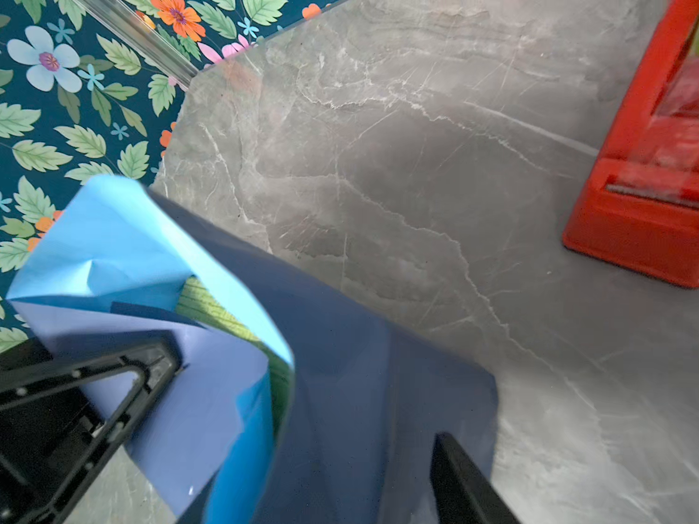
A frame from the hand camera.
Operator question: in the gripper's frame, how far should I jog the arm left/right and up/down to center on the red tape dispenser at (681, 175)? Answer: It's 124 millimetres right and 65 millimetres up.
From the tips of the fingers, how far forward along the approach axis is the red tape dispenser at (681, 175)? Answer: 53 millimetres.
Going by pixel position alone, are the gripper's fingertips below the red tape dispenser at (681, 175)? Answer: Yes.
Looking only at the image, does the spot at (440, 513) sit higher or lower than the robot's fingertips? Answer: The spot at (440, 513) is lower in the image.
